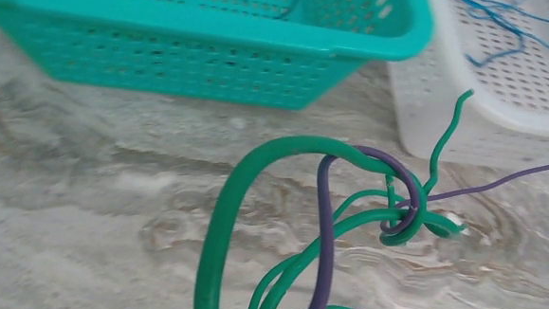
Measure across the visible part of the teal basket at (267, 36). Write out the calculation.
Actual span ≈ 23.0 cm
Edge pixels: (11, 37), (430, 37)
Apparent span = 430 − 11 = 419 px
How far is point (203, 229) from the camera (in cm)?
23.7
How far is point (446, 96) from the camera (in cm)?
21.4
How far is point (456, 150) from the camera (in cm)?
25.8
